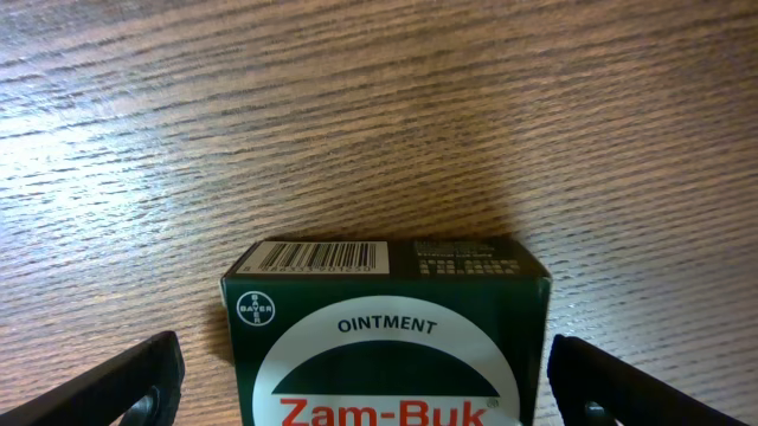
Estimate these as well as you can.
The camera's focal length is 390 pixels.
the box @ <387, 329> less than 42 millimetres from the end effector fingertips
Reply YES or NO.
YES

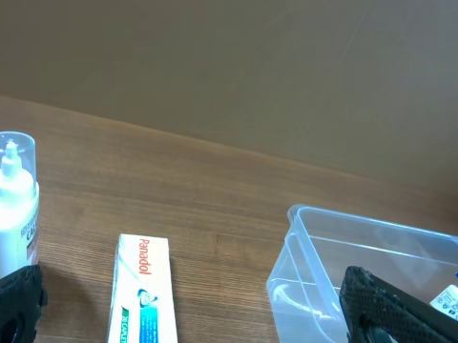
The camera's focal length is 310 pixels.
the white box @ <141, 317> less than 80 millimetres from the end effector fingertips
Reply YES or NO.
NO

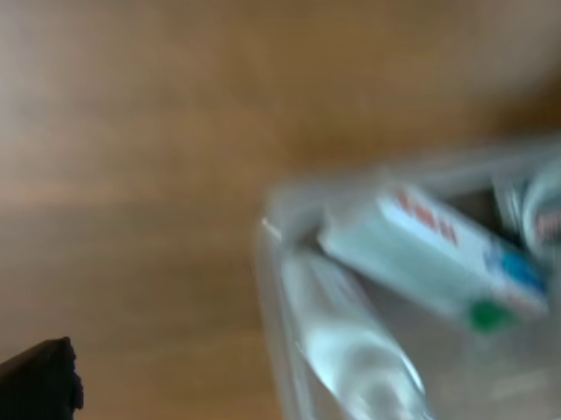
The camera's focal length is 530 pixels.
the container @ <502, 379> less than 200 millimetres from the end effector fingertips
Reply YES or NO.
NO

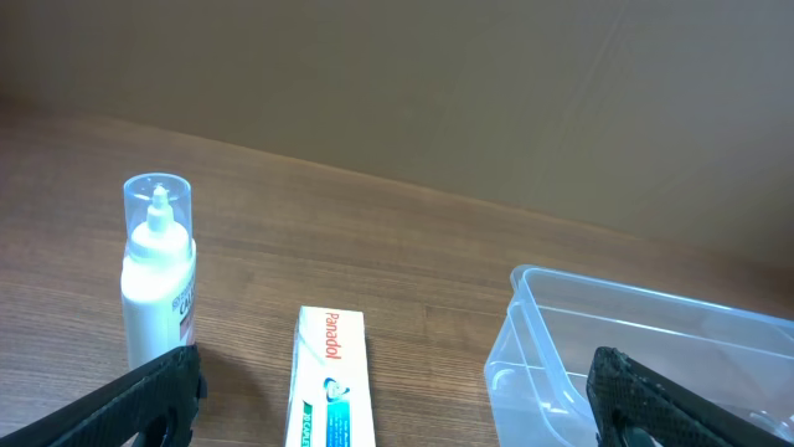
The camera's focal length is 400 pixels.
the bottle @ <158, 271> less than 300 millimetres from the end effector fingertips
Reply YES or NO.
YES

